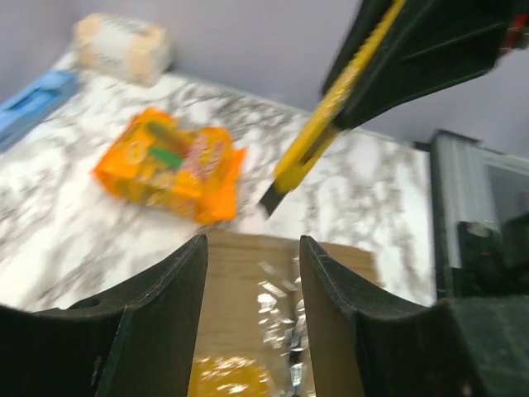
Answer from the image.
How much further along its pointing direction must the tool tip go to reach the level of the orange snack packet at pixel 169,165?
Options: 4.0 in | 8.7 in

8.7 in

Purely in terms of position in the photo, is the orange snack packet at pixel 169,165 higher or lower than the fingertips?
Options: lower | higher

higher

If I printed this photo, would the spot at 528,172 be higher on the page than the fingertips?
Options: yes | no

yes

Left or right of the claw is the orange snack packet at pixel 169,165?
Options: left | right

left

